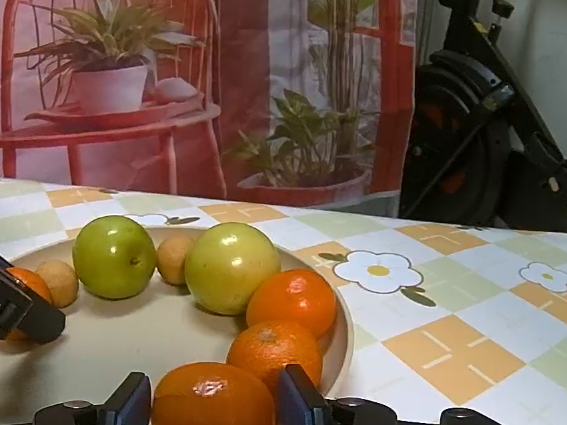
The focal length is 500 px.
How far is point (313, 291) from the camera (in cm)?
21.3
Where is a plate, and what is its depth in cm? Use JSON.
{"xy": [152, 333], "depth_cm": 24.4}
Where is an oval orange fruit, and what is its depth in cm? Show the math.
Location: (300, 297)
Edge pixels: (254, 293), (336, 307)
Span in the image = √((336 - 254)² + (307 - 293)²) = 83 px
Physical span ≈ 3.7 cm
Depth = focal length · physical span / span in the image = 500 · 3.7 / 83 = 22.3 cm
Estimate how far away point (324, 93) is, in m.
1.027
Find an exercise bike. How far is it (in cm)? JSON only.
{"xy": [463, 173], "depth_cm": 111.0}
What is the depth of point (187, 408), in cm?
13.9
